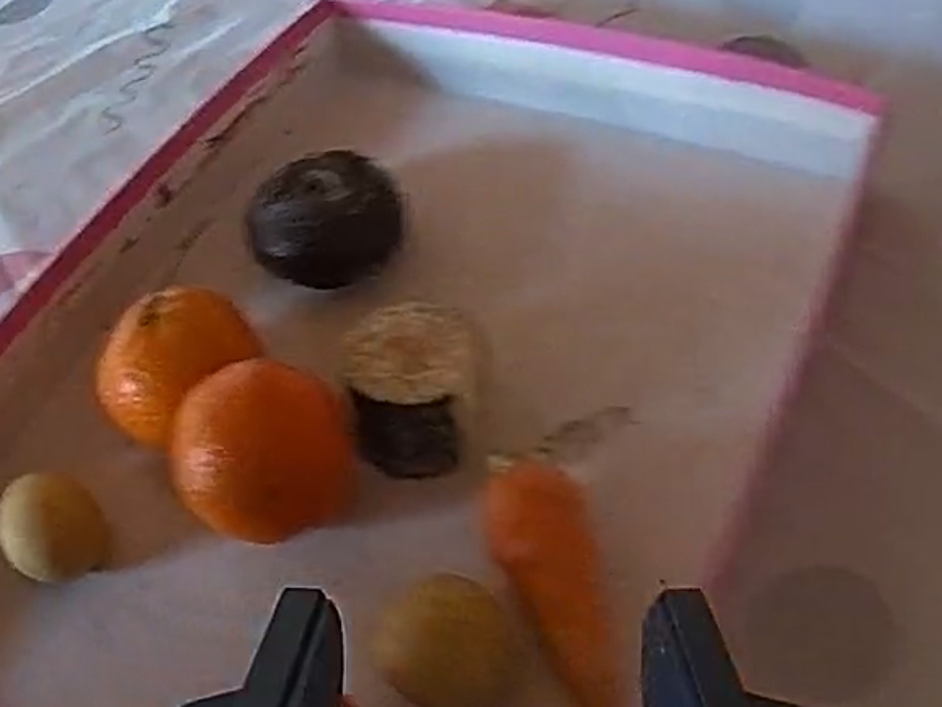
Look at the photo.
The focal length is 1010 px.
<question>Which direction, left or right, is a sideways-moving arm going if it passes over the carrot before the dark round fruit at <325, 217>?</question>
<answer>left</answer>
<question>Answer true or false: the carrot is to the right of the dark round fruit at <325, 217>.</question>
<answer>true</answer>
